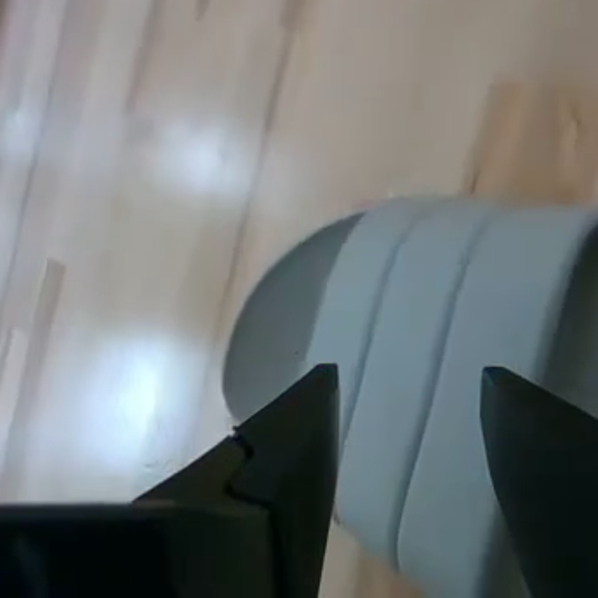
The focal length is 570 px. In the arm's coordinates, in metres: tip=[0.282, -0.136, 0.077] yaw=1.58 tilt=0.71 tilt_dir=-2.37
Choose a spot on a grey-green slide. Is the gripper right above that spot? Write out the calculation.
Grey-green slide: at (471, 320)
Spot straight below the gripper: (445, 386)
Offset right in the picture ≈ 0.006 m
Offset up in the picture ≈ 0.014 m
Picture right, in the arm's axes = (cos(yaw), sin(yaw)) = (cos(1.58), sin(1.58)) = (-0.009, 1.000)
Picture up, in the arm's axes = (-sin(yaw), cos(yaw)) = (-1.000, -0.009)
Move = offset right · picture right + offset up · picture up = 0.006 · (-0.009, 1.000) + 0.014 · (-1.000, -0.009) = (-0.014, 0.006) m
New position = tip + move = (0.282, -0.136) + (-0.014, 0.006) = (0.268, -0.130) m
Length of the move = √((-0.014)² + 0.006²) = 0.015 m
Lined up (within 0.02 m)? 0.015 < 0.02, so yes
